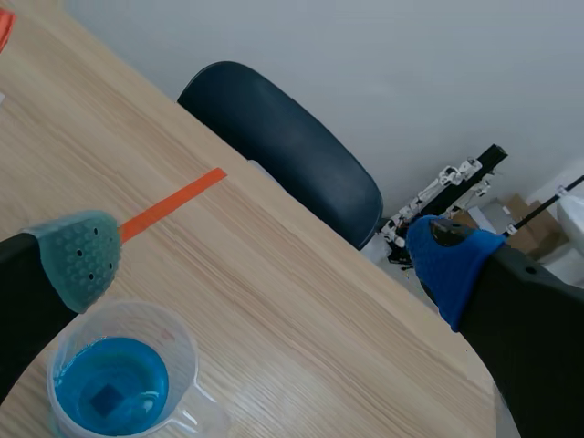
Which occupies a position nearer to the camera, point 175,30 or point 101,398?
point 101,398

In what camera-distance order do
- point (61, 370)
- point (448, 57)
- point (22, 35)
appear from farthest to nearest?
point (448, 57), point (22, 35), point (61, 370)

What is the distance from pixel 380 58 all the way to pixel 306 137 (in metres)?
0.792

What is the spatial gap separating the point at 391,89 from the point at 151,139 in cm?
110.2

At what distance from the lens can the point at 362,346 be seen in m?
0.465

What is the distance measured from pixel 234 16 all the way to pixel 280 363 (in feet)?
3.367

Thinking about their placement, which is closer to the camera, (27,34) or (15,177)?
(15,177)

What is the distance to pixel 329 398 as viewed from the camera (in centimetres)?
39.3

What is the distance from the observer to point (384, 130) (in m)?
1.522

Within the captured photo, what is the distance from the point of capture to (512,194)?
2139 millimetres

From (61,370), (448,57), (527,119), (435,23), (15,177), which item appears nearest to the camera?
(61,370)

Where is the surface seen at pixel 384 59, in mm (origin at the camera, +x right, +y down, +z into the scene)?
(309, -561, 1264)

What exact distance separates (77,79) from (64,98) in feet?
0.169

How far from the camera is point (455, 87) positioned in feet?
4.667

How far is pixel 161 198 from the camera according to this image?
0.450 meters

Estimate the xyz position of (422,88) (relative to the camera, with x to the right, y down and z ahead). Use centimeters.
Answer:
(49.2, -50.5, 139.7)

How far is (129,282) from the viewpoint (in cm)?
36.0

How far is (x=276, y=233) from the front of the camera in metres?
0.518

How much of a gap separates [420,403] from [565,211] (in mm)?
1779

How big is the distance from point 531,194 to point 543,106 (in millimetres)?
760

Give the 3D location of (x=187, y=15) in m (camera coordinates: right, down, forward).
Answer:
(-0.320, -0.584, 1.024)

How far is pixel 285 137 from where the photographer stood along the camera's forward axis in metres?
0.654

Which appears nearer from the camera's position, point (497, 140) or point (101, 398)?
point (101, 398)
